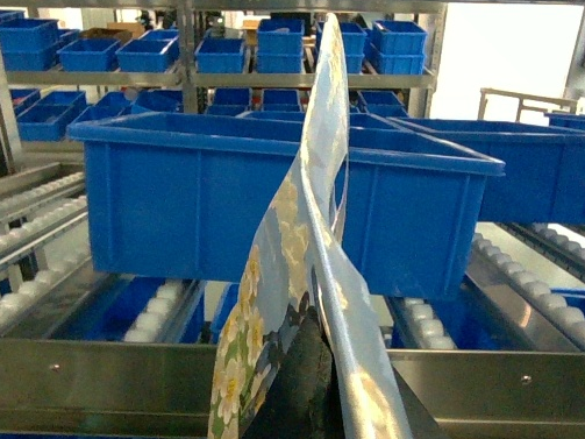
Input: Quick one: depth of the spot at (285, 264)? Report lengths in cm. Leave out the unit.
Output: 11.7
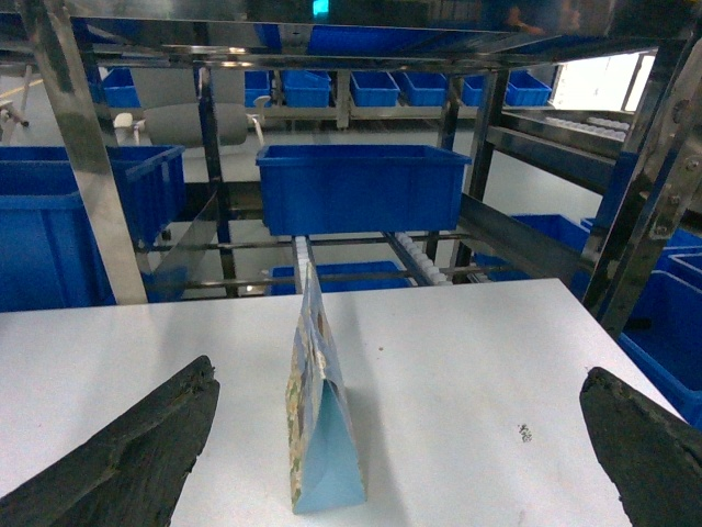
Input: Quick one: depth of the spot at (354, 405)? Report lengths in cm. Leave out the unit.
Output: 42.8
